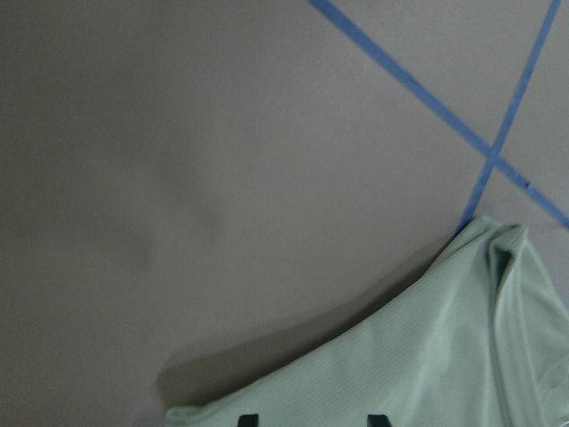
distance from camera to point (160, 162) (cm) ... 21.7
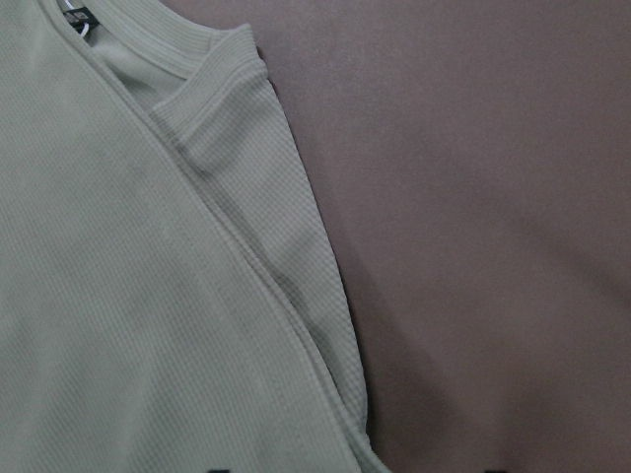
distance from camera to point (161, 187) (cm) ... 19.1
